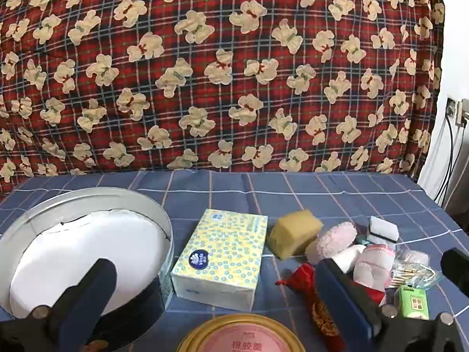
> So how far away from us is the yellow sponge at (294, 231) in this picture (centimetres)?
29.9 centimetres from the camera.
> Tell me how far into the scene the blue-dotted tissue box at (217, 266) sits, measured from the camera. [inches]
It's about 9.8 inches away.
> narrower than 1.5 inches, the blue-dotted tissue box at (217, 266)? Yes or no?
No
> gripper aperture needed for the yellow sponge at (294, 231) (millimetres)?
It measures about 79 millimetres.
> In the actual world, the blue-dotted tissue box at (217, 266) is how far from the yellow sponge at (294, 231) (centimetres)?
It's about 11.7 centimetres.
